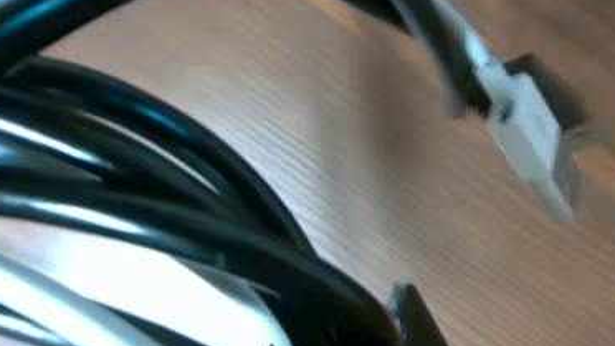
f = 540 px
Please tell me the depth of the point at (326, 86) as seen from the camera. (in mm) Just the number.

248

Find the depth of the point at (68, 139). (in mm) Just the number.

81

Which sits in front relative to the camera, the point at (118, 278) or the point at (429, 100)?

point at (429, 100)

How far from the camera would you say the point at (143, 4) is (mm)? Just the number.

263

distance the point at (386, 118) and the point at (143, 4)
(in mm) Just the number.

131

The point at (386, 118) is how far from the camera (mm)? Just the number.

244

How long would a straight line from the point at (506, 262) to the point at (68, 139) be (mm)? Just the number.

206

